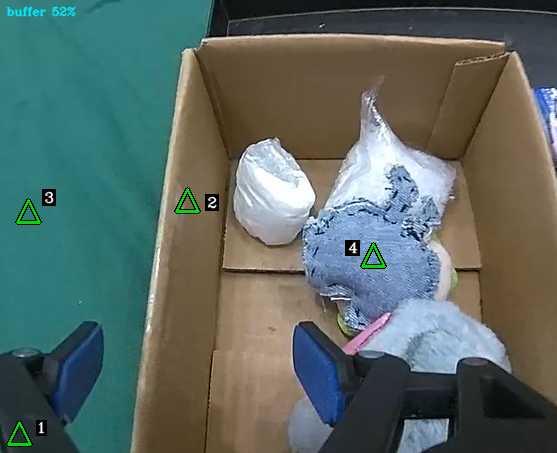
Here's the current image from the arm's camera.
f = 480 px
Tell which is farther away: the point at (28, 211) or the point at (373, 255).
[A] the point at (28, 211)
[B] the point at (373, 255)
[A]
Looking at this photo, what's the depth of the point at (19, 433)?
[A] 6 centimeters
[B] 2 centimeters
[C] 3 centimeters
[A]
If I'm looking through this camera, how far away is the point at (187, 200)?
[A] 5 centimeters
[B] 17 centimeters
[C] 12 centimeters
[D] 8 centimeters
[B]
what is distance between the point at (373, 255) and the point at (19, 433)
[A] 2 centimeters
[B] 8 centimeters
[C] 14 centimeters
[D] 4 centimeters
[C]
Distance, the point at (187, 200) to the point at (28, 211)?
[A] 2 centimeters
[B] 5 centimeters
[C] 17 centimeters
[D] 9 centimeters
[C]
